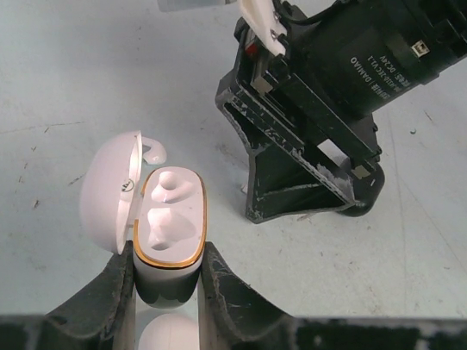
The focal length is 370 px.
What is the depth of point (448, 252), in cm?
32.2
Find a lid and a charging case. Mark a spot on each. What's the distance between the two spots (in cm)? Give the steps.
Lid: at (113, 173), depth ≈ 11.1 cm
Charging case: at (158, 208), depth ≈ 11.9 cm
Difference across the image ≈ 1.7 cm
Depth difference = 11.9 - 11.1 = 0.8 cm
Distance = sqrt(difference across the image^2 + depth difference^2) = sqrt(1.7^2 + 0.8^2) = 1.9 cm
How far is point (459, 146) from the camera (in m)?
0.410
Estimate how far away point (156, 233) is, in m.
0.116
